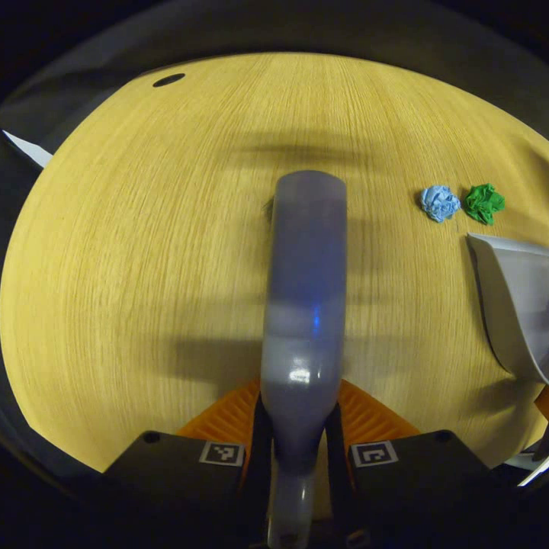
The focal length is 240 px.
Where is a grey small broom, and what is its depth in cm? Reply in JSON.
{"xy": [304, 282], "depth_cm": 9.9}
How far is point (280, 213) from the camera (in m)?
0.107
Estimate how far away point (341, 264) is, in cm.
10.4
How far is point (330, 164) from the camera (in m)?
0.171
